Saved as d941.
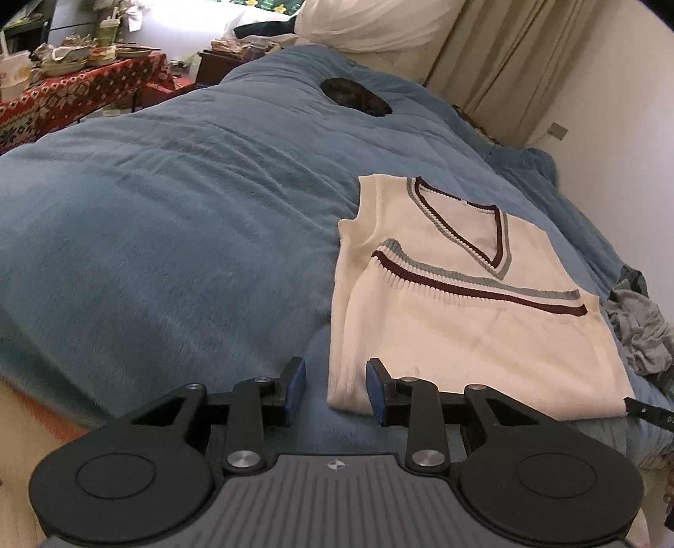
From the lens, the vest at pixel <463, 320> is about 9 inches away.
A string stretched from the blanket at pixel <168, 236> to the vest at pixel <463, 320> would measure 9 inches.
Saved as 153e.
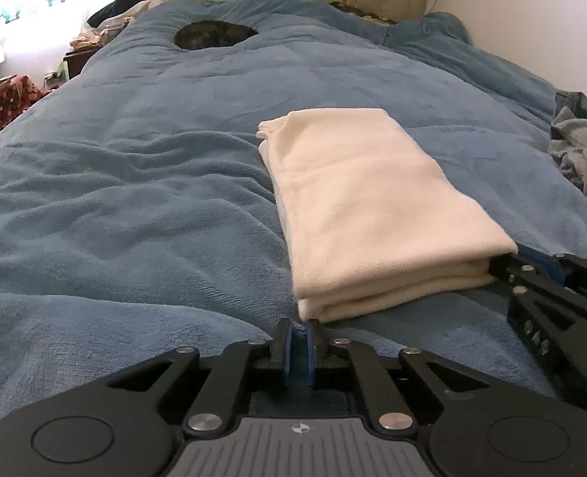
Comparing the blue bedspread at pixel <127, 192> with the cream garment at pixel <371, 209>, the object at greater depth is the blue bedspread.
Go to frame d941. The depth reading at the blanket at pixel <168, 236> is 5 inches.
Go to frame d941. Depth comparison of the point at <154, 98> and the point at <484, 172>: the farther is the point at <154, 98>.
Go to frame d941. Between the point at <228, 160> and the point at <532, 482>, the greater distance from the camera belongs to the point at <228, 160>.
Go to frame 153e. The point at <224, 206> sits 10 inches from the camera.
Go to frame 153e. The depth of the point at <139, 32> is 38 inches.
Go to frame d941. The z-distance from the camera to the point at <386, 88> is 48 inches.
